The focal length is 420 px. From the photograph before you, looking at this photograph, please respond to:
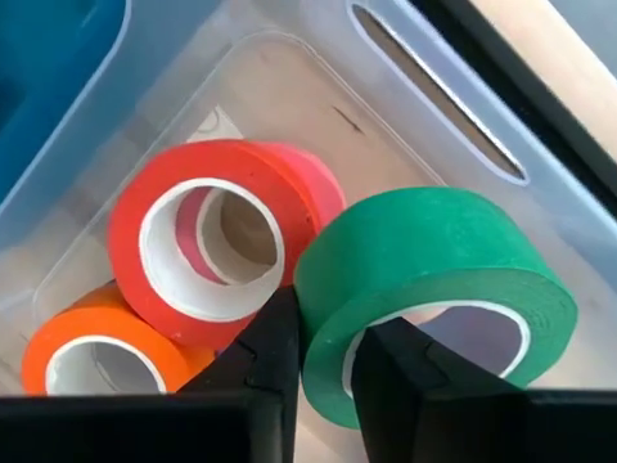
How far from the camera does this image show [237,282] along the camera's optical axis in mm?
138

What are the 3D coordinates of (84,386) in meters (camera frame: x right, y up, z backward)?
(-0.080, -0.055, -0.142)

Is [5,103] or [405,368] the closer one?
[405,368]

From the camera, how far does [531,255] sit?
3.39 inches

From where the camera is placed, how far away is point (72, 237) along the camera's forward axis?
17.6 centimetres

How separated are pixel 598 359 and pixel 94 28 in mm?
216

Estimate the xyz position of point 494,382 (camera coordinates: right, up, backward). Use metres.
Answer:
(0.027, -0.022, -0.062)

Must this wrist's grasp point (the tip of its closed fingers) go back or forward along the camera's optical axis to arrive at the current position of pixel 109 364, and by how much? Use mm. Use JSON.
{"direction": "forward", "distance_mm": 33}

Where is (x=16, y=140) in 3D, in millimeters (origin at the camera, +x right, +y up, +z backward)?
(-78, 24, -105)

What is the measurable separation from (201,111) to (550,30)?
0.412ft

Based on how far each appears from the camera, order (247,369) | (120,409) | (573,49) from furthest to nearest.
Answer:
(573,49), (247,369), (120,409)

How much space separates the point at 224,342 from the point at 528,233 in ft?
0.401

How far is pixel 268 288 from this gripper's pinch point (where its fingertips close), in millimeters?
23

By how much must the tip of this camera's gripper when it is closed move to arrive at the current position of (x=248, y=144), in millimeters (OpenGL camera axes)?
(-22, 43, -9)

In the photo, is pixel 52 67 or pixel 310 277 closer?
pixel 310 277

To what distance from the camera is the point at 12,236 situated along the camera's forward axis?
6.95 inches

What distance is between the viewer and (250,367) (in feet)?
0.211

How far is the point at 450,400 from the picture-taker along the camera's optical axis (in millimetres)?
52

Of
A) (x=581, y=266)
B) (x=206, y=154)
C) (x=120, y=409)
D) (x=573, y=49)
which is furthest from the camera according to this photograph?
(x=581, y=266)

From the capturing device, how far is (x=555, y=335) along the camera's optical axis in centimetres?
9.5

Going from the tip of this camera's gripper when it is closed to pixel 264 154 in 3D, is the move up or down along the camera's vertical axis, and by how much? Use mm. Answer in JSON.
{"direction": "up", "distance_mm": 40}

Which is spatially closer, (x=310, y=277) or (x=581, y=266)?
(x=310, y=277)

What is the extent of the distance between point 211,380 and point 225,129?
4.71 inches

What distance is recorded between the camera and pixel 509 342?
3.94 inches

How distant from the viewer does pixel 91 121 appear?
16.1 cm

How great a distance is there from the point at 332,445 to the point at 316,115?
151 millimetres

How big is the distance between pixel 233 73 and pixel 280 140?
3.1 cm
